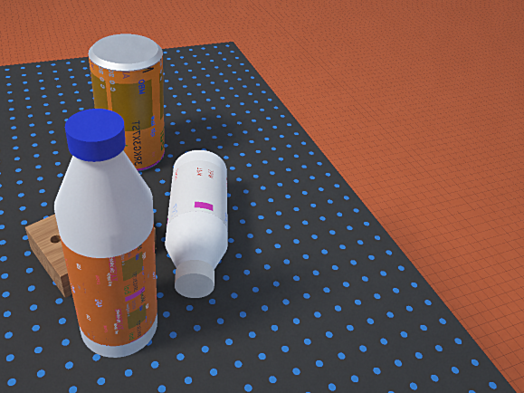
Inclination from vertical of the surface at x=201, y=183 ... 86 degrees
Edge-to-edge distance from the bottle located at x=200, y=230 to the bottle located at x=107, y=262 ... 0.015 m
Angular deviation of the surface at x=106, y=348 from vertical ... 1 degree
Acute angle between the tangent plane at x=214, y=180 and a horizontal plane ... 33 degrees
